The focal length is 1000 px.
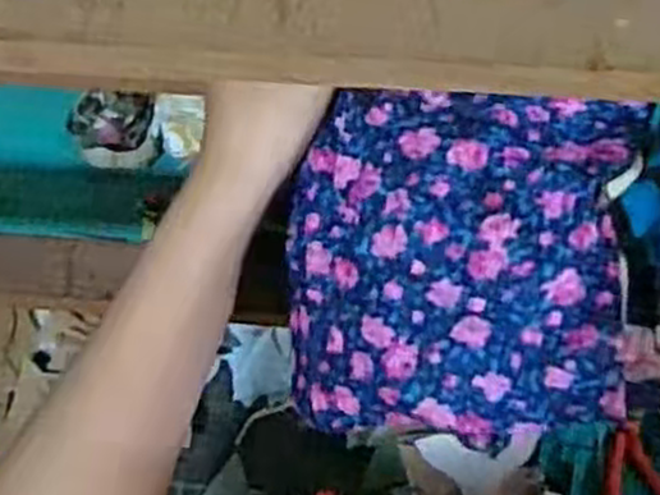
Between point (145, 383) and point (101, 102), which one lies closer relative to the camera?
point (145, 383)

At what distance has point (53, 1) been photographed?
1.151 ft

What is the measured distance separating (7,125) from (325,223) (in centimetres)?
54.4

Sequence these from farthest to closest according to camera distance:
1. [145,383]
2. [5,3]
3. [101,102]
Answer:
[101,102]
[145,383]
[5,3]

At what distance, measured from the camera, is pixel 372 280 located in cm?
38.2

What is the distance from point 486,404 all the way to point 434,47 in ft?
0.43

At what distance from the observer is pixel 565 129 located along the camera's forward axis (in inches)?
15.03

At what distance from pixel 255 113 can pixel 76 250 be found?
0.22 metres

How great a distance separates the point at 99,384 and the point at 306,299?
8.8 centimetres

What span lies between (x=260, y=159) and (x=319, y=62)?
0.198ft

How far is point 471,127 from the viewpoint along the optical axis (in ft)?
1.25

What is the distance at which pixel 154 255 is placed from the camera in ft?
1.30

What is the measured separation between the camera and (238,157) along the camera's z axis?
1.302ft

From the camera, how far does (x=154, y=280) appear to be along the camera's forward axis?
0.40 m

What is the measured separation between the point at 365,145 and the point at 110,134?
493 mm

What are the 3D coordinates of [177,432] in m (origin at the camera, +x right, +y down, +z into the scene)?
(-0.061, 0.074, 0.406)

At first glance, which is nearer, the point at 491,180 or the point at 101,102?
the point at 491,180

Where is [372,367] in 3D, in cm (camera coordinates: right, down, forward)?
(1.6, 4.6, 38.4)

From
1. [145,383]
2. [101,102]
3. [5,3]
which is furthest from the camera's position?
[101,102]

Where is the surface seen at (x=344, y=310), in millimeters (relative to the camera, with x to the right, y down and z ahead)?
(6, 24, 395)

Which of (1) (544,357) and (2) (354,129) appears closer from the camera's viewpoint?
(1) (544,357)

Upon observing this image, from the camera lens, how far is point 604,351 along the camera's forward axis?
1.166 ft

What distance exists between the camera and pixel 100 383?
15.38 inches
